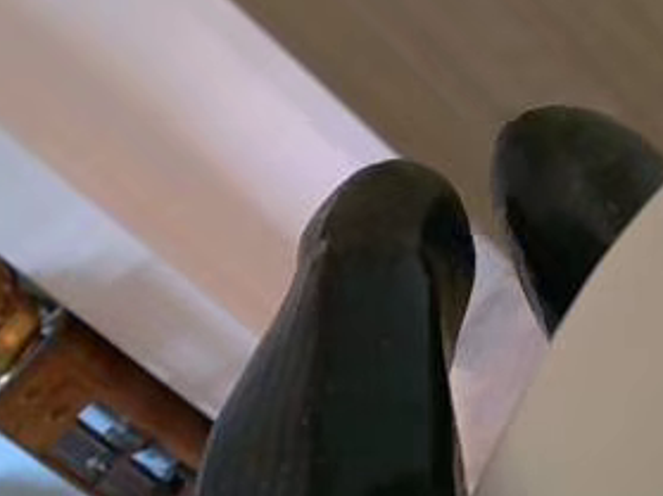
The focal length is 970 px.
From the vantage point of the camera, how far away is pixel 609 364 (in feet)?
0.33

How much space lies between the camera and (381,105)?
68.7 cm

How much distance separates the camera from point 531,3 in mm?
635

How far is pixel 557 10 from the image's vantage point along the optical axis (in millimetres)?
635

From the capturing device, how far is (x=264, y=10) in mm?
665

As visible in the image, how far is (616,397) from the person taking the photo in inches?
3.75

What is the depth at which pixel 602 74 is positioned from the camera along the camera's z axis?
653mm
